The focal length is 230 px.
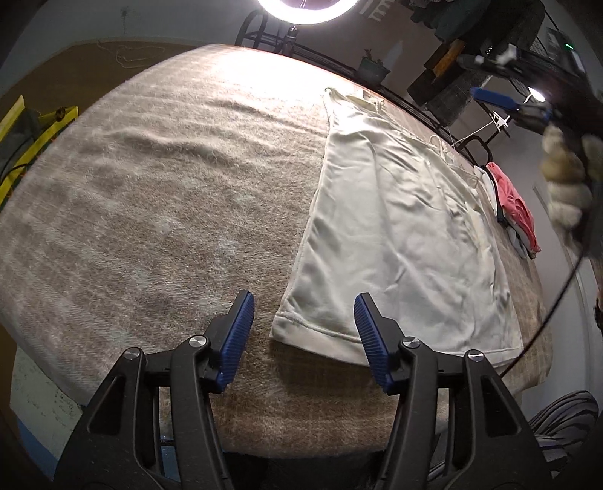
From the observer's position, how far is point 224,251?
0.14 metres

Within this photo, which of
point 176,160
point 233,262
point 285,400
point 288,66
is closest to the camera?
point 285,400

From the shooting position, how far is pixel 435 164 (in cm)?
36.2

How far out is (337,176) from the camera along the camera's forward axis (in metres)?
0.21

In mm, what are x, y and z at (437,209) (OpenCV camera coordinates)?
(180, -39, 269)

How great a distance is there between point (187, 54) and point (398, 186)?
472 millimetres

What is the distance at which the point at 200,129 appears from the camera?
0.637 ft

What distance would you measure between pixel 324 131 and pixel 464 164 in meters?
0.52

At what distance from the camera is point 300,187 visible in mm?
197

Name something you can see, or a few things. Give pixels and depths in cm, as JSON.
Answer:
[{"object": "camisole", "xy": [400, 234], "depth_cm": 20.7}]

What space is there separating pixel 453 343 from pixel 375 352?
5.85 inches

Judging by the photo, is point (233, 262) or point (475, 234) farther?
point (475, 234)

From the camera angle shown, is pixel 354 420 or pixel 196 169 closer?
pixel 354 420

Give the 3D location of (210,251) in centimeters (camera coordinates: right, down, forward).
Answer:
(-5.7, 0.9, 13.8)

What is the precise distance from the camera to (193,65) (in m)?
0.29

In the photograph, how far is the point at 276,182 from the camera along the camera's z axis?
19.0 centimetres

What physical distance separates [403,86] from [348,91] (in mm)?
1173

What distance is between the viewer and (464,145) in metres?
1.16
